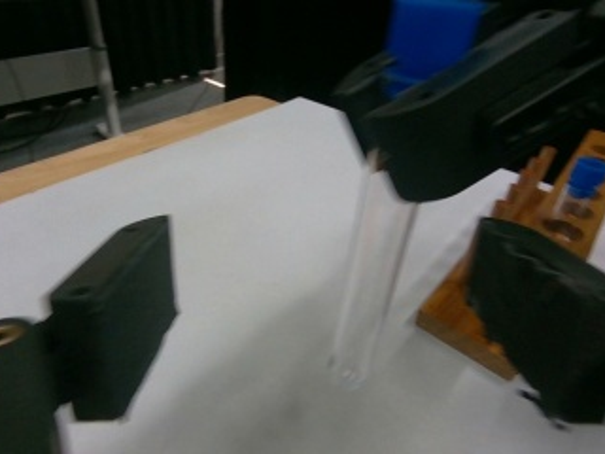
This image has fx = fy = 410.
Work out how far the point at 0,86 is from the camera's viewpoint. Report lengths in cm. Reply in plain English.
Seen from the camera, the point at 0,86 lies at a depth of 139.5 centimetres.
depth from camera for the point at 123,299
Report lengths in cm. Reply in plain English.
From the lens, the point at 123,299 is about 7.1 centimetres away.
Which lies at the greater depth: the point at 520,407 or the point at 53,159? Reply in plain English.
Of the pair the point at 520,407 and the point at 53,159, the one farther out is the point at 53,159.
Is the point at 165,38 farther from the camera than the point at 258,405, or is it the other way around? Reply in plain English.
Between the point at 165,38 and the point at 258,405, the one lying at greater depth is the point at 165,38.
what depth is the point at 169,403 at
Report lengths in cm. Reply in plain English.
The point at 169,403 lies at roughly 22.5 centimetres from the camera.
